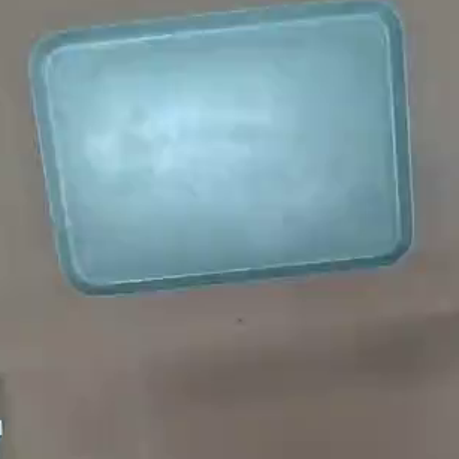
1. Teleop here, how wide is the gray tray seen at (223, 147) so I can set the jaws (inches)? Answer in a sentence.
The estimated width of the gray tray seen at (223, 147) is 9.8 in.
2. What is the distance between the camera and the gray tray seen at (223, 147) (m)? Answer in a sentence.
Along the camera's viewing axis, the gray tray seen at (223, 147) is 0.558 m out.
